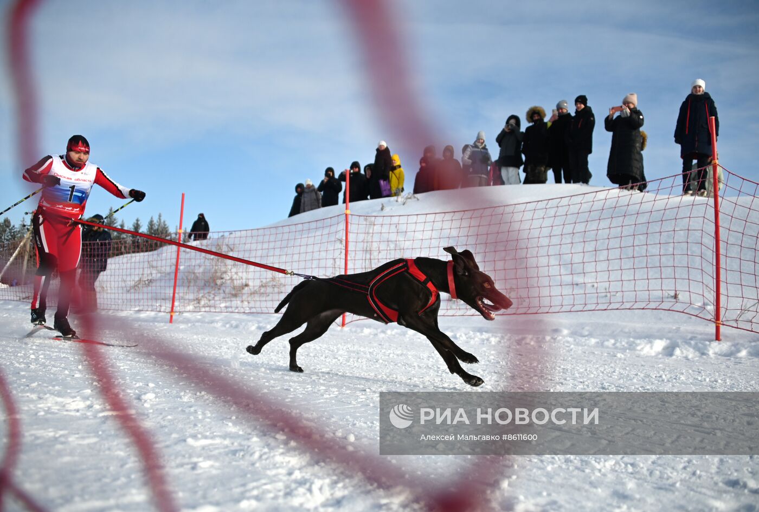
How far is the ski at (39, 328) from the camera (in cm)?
484.0
